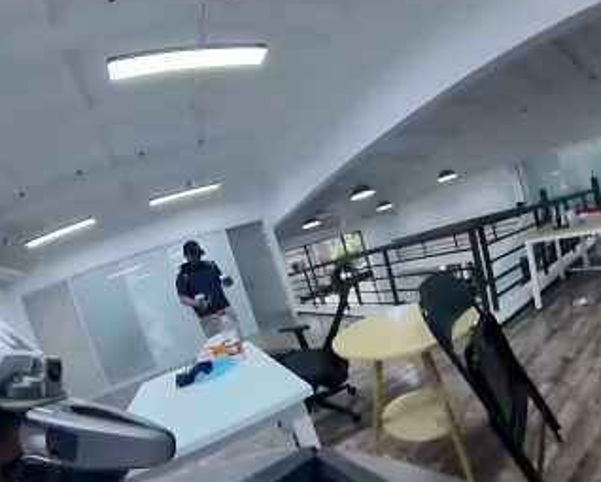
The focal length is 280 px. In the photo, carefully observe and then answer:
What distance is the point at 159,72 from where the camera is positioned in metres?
3.08

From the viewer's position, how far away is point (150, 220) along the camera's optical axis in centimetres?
534.0

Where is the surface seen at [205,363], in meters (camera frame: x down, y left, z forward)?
(0.478, 0.392, 1.042)

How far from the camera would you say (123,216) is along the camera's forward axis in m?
5.18

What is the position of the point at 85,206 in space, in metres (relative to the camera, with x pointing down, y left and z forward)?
(-0.823, 4.094, 4.940)

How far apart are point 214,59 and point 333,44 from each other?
5.943 feet

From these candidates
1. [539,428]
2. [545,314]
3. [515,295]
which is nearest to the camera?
[539,428]

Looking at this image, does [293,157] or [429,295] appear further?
[293,157]

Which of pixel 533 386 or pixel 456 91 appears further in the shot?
pixel 456 91

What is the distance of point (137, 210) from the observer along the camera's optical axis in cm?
527.7

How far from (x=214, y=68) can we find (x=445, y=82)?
260.1 cm

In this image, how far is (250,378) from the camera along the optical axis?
86.7cm

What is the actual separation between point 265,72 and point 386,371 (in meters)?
3.80

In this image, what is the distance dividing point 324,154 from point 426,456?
383.9 cm

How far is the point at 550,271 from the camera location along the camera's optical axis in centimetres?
289.6

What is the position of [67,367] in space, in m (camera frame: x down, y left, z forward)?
(2.168, 4.588, 4.315)

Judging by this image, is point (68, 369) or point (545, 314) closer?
point (545, 314)

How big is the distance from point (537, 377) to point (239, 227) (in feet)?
17.85

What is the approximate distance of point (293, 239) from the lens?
5716 millimetres

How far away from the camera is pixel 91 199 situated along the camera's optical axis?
4942mm

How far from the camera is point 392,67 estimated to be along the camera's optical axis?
269.9 cm

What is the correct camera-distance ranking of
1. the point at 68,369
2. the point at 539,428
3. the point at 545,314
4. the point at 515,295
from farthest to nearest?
the point at 68,369, the point at 515,295, the point at 545,314, the point at 539,428

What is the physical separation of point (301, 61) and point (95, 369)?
242.18 inches
